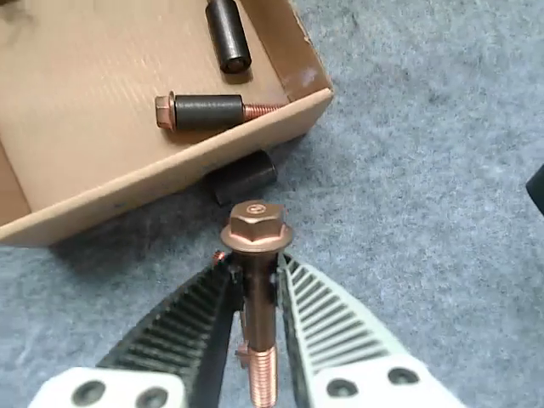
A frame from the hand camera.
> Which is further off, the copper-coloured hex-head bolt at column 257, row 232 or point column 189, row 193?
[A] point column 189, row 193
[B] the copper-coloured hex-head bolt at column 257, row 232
A
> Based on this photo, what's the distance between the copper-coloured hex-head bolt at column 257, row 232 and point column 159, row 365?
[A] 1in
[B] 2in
B
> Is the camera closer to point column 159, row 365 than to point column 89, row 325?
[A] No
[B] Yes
B
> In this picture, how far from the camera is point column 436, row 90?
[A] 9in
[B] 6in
A
